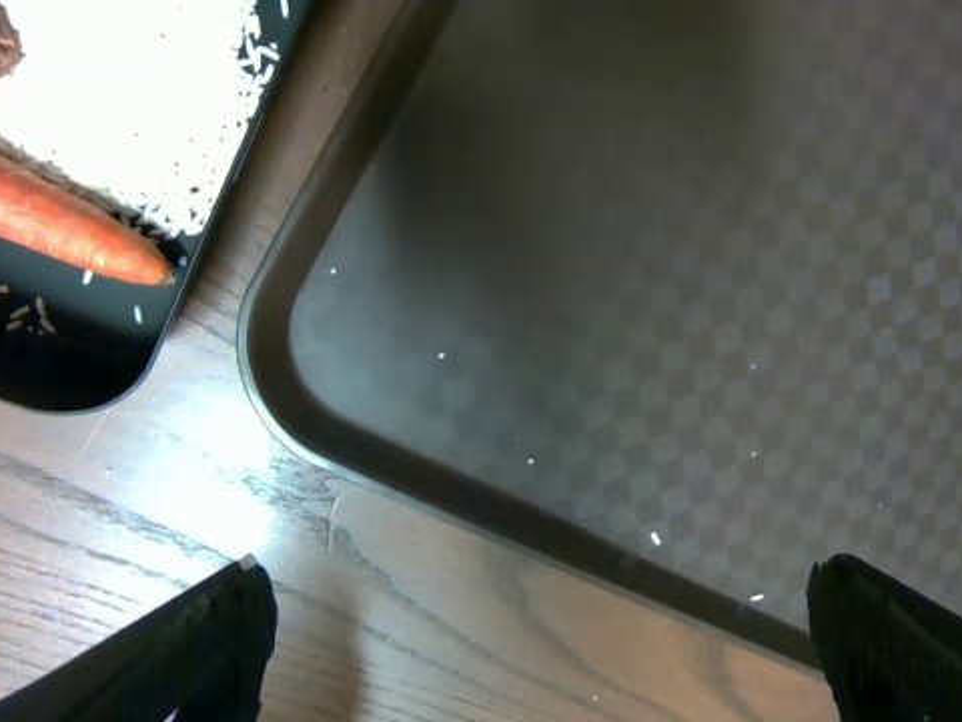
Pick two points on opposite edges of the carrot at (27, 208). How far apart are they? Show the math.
Actual size ≈ 2.0 cm
Edges: (11, 242), (42, 181)
Size in pixels = √((42 - 11)² + (242 - 181)²) = 68 px
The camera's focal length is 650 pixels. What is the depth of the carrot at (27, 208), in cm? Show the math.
Depth = focal length · actual size / size in pixels = 650 · 2.0 / 68 = 19.1 cm
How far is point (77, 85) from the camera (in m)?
0.194
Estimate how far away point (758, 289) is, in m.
0.272
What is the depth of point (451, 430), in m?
0.252
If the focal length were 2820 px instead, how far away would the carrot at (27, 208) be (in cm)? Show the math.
Depth = focal length · actual size / size in pixels = 2820 · 2.0 / 68 = 82.9 cm
